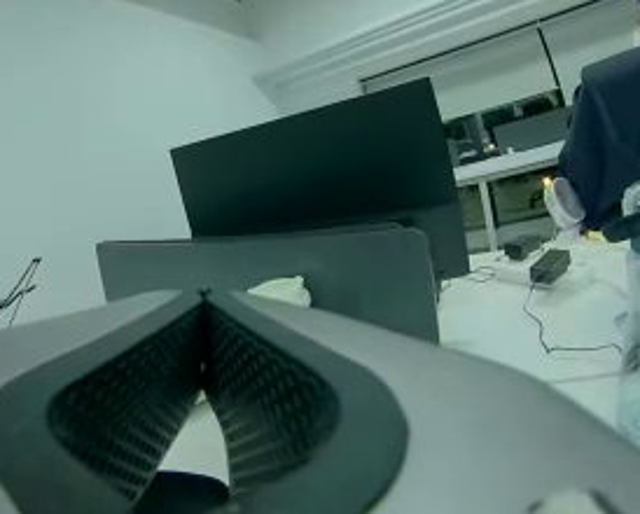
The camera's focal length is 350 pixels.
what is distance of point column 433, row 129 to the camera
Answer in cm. 60.1
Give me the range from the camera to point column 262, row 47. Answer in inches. 129.8
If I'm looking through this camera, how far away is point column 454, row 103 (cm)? 318.2
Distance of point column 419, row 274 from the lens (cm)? 51.7
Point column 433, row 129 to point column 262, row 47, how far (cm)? 342.9
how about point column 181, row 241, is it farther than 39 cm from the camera yes
